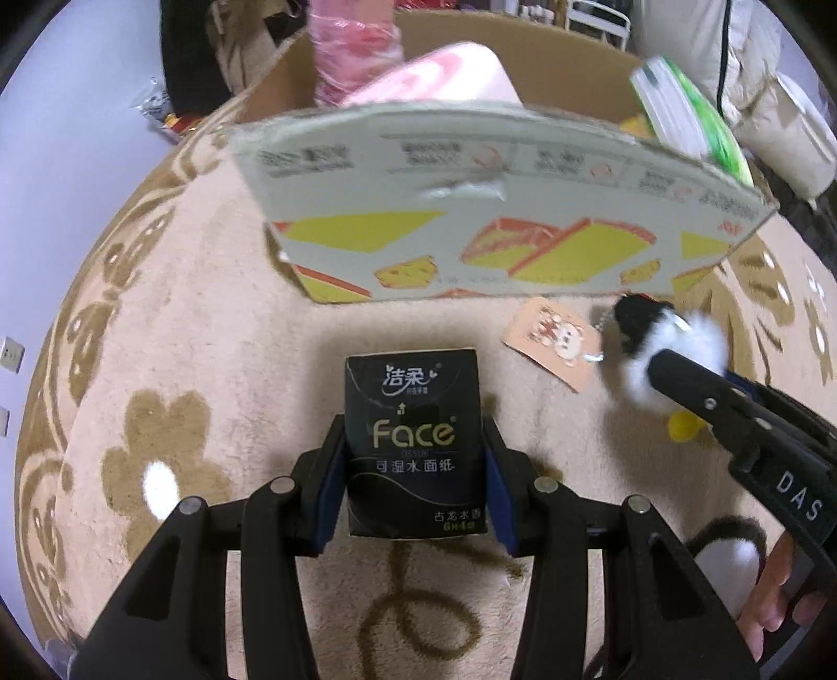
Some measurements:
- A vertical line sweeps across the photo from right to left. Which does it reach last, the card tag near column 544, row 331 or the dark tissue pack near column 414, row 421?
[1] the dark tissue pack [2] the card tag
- 1
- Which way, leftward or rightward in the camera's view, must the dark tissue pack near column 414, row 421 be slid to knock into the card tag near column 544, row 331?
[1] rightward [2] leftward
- 1
